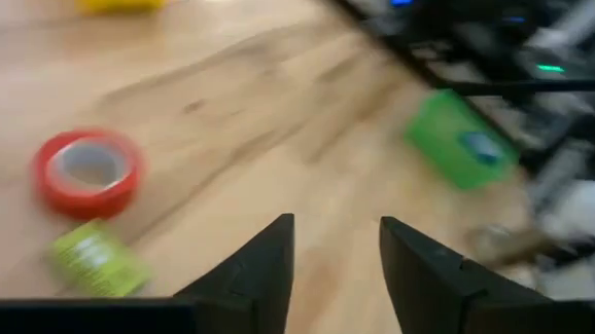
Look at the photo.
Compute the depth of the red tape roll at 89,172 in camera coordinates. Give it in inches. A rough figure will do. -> Close to 10 inches.
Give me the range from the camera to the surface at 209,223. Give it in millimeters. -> Around 310 millimeters.
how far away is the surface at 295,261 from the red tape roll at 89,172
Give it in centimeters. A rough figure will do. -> They're about 20 centimeters apart.
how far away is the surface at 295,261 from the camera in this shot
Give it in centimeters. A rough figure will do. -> Somewhere near 34 centimeters.
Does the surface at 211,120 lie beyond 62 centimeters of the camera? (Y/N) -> N.
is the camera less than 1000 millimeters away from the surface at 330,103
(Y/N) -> Y.
